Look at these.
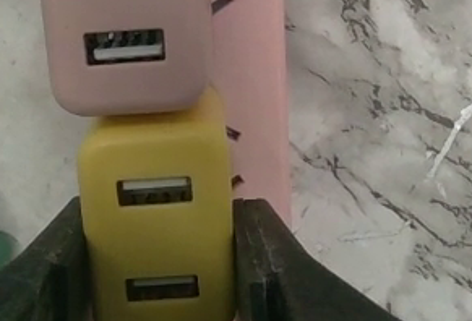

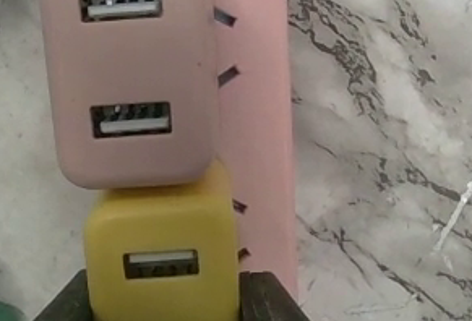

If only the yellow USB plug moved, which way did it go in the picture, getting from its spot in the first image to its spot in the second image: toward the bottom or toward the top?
Toward the bottom.
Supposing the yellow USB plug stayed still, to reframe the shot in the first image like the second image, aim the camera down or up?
Up.
